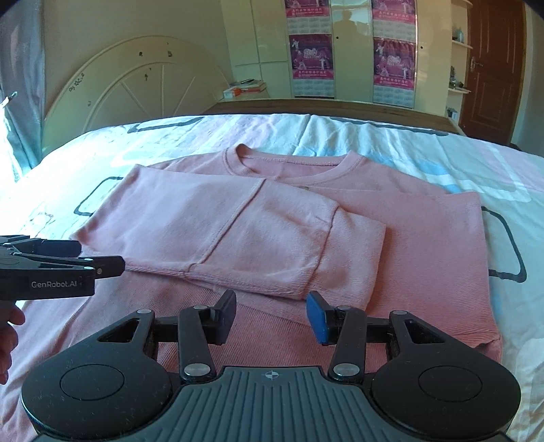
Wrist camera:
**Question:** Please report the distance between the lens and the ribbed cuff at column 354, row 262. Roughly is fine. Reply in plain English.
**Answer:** Maybe 8 in.

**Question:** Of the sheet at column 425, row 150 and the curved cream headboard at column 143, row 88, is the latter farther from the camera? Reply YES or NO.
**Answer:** YES.

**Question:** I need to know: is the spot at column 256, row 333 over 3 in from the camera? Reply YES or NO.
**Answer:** YES.

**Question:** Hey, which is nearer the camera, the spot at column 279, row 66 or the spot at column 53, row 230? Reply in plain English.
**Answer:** The spot at column 53, row 230 is the nearer one.

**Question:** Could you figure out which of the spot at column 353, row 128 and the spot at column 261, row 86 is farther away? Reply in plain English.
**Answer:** the spot at column 261, row 86

